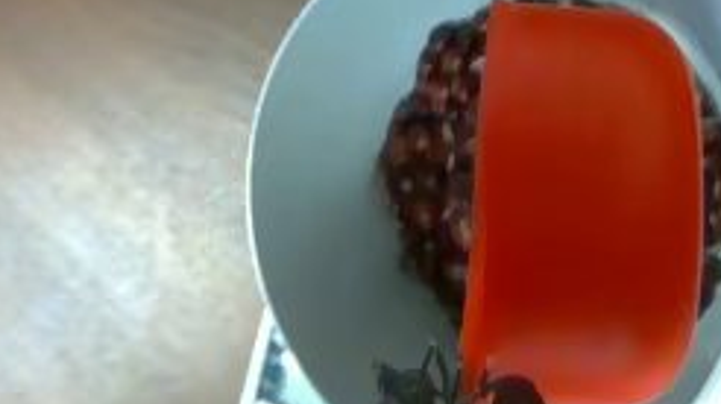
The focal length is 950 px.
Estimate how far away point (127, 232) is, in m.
0.38
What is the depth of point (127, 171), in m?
0.38
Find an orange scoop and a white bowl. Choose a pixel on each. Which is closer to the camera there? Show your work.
Orange scoop: pixel (587, 150), depth ≈ 10.5 cm
White bowl: pixel (359, 314), depth ≈ 23.5 cm
Comparison: 10.5 < 23.5
Answer: orange scoop
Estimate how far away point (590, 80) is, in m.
0.11
